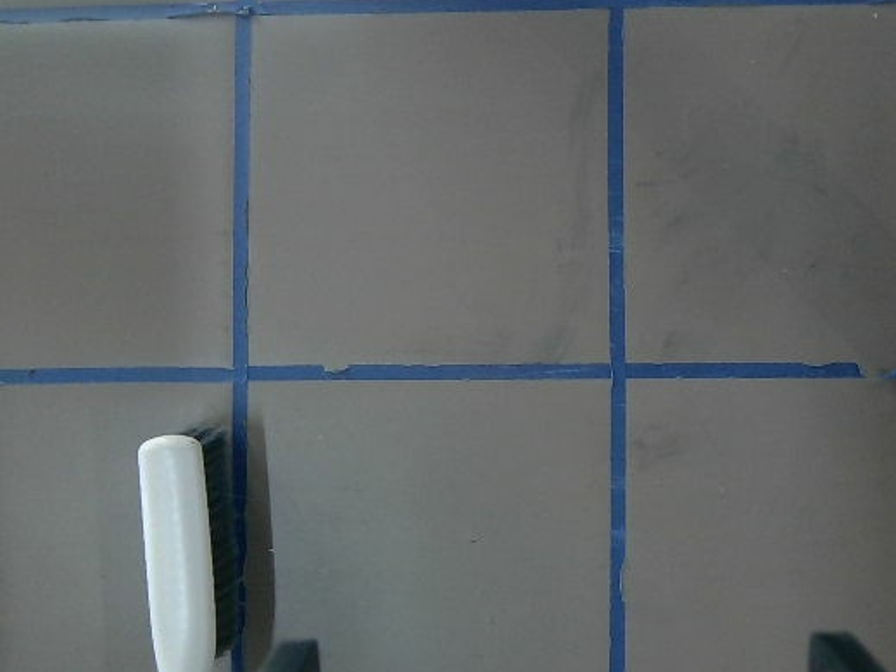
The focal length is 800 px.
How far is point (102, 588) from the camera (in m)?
0.519
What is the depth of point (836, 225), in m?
0.505
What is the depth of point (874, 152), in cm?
50.5
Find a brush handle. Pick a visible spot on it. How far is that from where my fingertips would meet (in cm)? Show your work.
Where the fingertips would meet: at (561, 659), depth ≈ 16.0 cm
Brush handle: at (173, 475), depth ≈ 46.1 cm
Forward = object depth - fingertip depth = 46.1 - 16.0 = 30.1 cm
Right of the fingertips ≈ -20.4 cm
Down from the fingertips ≈ 0.7 cm
Straight-line distance = √(forward² + right² + down²) = √(30.1² + (-20.4)² + 0.7²) = 36.4 cm
